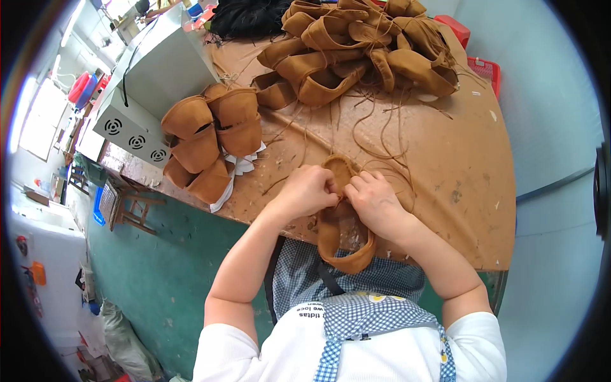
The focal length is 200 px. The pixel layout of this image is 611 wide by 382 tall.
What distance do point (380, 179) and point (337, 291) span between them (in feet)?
0.826

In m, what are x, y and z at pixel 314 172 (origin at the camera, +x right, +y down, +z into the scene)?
(0.007, -0.032, 0.315)

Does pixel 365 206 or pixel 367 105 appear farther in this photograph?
pixel 367 105

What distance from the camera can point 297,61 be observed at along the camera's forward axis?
0.370 meters

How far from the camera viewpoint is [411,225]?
0.280m

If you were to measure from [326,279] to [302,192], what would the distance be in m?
0.237

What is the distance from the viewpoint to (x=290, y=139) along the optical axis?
1.425 ft

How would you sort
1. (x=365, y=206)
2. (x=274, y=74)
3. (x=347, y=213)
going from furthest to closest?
(x=274, y=74), (x=347, y=213), (x=365, y=206)

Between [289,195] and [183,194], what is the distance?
339 mm

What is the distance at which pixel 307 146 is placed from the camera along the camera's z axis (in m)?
0.423

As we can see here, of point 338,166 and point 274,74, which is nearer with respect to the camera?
point 338,166

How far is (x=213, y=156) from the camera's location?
1.142 ft

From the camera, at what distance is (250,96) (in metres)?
0.335

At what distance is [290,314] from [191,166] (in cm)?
31.5

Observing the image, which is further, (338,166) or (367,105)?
(367,105)

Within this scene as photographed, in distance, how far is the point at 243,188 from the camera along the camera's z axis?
1.394 feet

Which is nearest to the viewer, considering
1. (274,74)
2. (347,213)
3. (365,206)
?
(365,206)

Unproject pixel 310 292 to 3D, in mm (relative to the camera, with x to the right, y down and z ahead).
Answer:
(2, 231, 410)

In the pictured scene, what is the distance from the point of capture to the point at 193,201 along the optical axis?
0.429 meters

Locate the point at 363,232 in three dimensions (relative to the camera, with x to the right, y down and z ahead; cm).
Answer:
(10.5, 7.9, 37.2)

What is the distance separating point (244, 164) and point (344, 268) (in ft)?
0.981

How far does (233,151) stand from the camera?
14.66 inches

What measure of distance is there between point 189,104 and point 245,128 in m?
0.122
